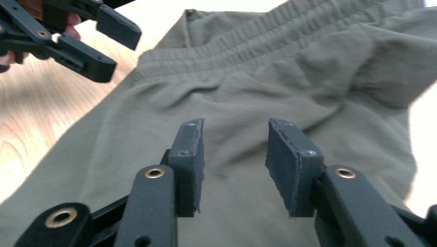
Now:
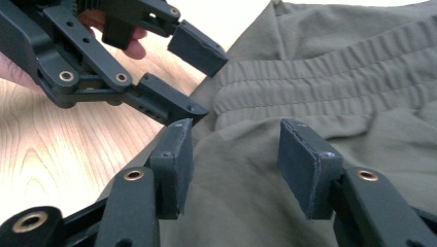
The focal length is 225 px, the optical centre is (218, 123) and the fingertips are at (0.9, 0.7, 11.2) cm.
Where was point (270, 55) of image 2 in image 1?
[180, 47]
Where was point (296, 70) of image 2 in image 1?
[196, 53]
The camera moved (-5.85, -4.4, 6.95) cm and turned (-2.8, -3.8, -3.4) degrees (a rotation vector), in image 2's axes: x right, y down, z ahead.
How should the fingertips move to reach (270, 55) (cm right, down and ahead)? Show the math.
In image 1: (180, 47)
Lens distortion: small
Corrected for the turn = (180, 47) rotated by (2.8, 3.8, 3.4) degrees = (200, 34)
Shift in x = 200 - 270 = -70 px
Pixels from centre = 200 - 218 = -18 px
Depth = (focal length * move right - pixels from centre * move ahead) / shift = (225 * (-5.85) - (-18) * 6.95) / (-70) = (-1316.25 - (-125.1)) / (-70) = -1191.15 / (-70) = 17.0 cm
Right of the camera = (x - centre x) * depth / focal length = (270 - 218) * 17.0 / 225 = 3.9 cm
Down from the camera = (y - centre y) * depth / focal length = (55 - 123) * 17.0 / 225 = -5.1 cm
Offset = (right, down, depth) - fingertips = (3.9, -5.1, 17.0) - (0.9, 0.7, 11.2) = (3.0, -5.8, 5.8) cm
Between the fingers? no
